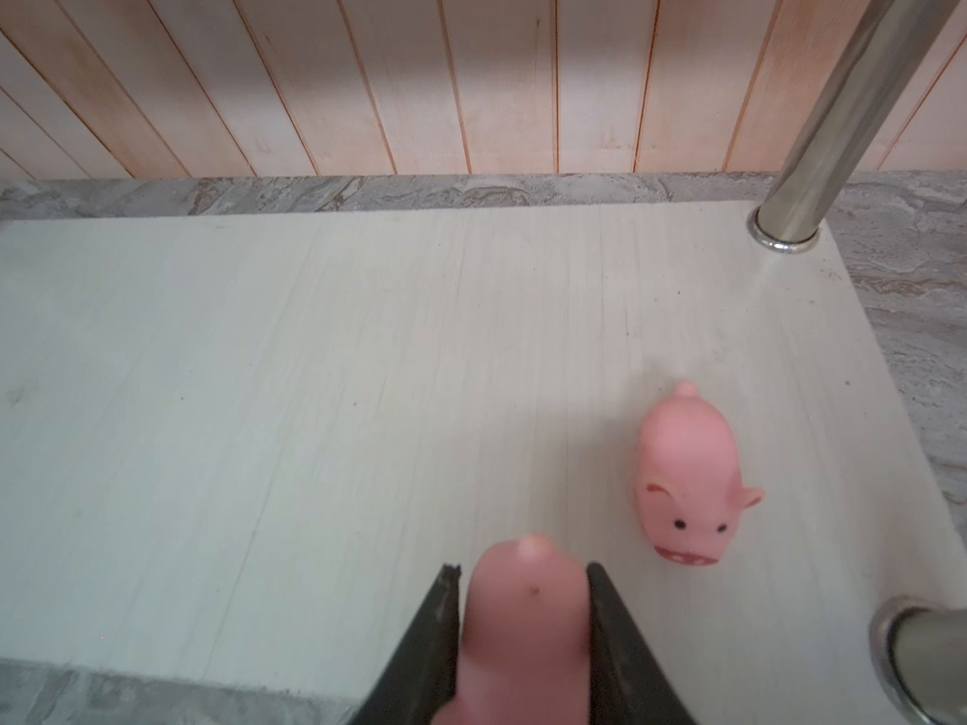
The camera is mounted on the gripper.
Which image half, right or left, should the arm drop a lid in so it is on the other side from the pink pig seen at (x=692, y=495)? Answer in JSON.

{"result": "left"}

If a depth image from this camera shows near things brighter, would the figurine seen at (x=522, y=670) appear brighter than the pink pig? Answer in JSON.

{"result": "yes"}

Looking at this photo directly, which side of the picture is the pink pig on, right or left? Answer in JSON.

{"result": "right"}

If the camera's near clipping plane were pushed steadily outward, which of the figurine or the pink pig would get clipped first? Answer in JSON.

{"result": "the figurine"}

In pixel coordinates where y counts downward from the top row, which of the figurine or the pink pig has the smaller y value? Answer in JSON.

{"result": "the pink pig"}

